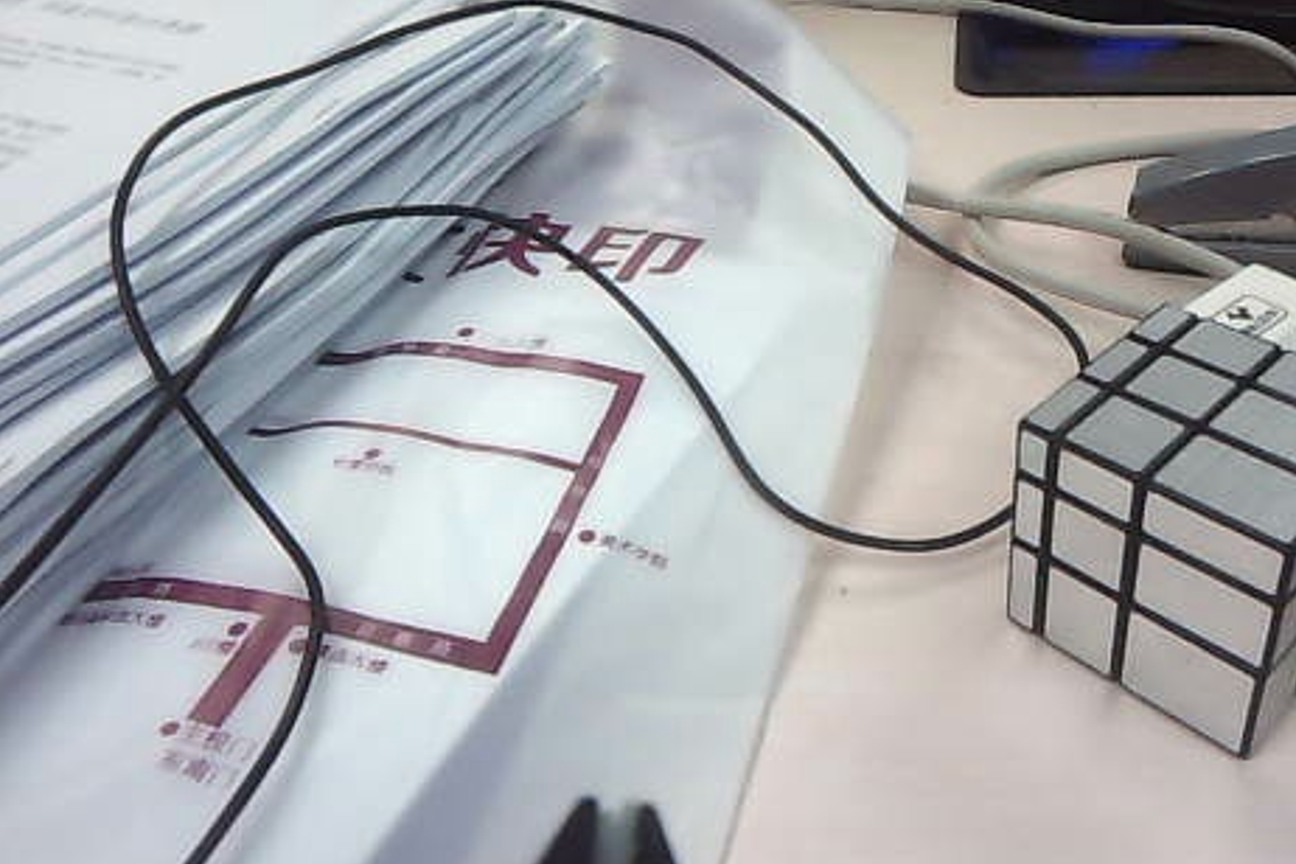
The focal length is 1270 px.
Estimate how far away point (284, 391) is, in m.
0.327
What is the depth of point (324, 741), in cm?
24.3
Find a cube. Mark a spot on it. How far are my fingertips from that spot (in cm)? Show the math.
Where the fingertips would meet: pixel (614, 825), depth ≈ 9.5 cm
Cube: pixel (1204, 478), depth ≈ 23.9 cm
Forward = object depth - fingertip depth = 23.9 - 9.5 = 14.4 cm
Right of the fingertips ≈ 9.6 cm
Down from the fingertips ≈ -0.7 cm
Total distance = sqrt(forward^2 + right^2 + down^2) = sqrt(14.4^2 + 9.6^2 + (-0.7)^2) = 17.3 cm
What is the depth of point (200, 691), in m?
0.251
